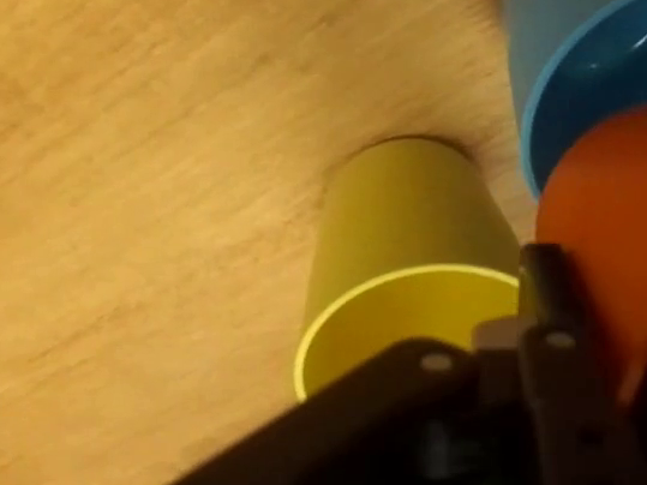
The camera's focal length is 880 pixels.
> What's the camera's distance to the spot at [323, 469]?
1. 6.9 centimetres 2. 10.0 centimetres
2
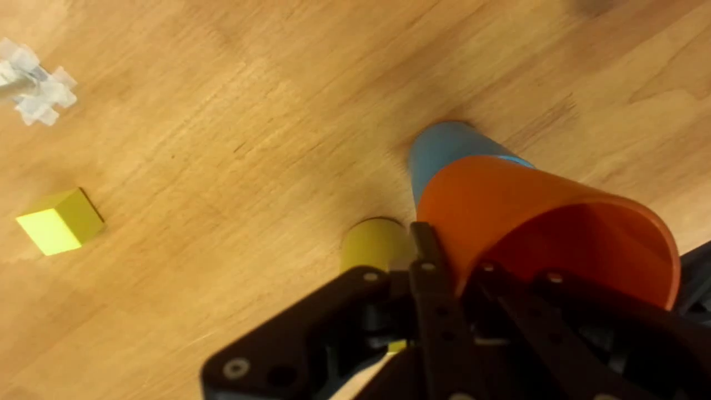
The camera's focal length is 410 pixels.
> What's the camera's distance to the spot at [615, 119]?
1. 49.6 centimetres 2. 31.0 centimetres 3. 79.3 centimetres
2
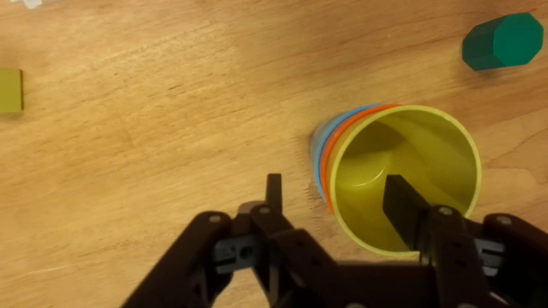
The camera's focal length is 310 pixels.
> What's the camera's distance to the spot at [215, 185]?
1. 27.9 centimetres 2. 17.7 centimetres
1
